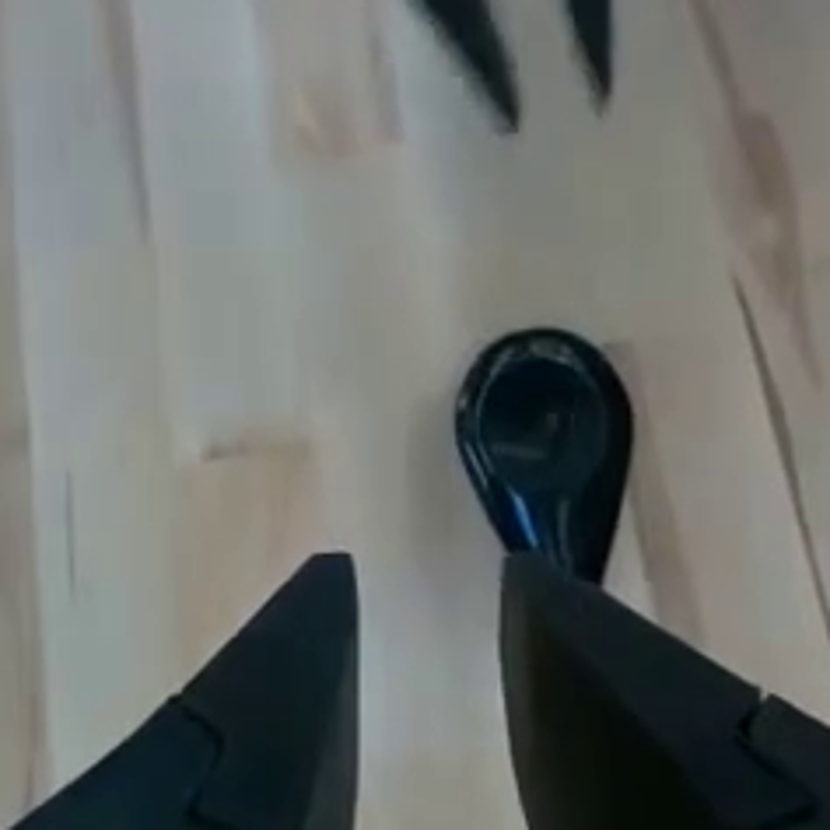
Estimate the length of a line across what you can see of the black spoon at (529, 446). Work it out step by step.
Real size ≈ 4.9 cm
Endpoints: (457, 430), (628, 468)
Apparent size = √((628 - 457)² + (468 - 430)²) = 175 px
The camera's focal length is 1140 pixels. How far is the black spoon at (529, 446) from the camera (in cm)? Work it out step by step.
Depth = focal length · real size / apparent size = 1140 · 4.9 / 175 = 31.9 cm
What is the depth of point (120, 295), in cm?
36.9
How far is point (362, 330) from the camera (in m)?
0.350
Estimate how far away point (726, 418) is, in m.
0.323
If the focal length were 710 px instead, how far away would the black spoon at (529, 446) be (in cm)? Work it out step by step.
Depth = focal length · real size / apparent size = 710 · 4.9 / 175 = 19.9 cm
